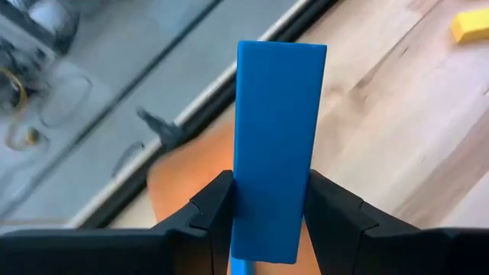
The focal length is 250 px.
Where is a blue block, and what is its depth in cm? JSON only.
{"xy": [280, 67], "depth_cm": 8.1}
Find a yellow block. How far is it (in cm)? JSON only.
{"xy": [471, 21], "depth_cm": 23.3}
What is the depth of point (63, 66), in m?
2.108
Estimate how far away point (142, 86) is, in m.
1.678
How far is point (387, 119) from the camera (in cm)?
23.7
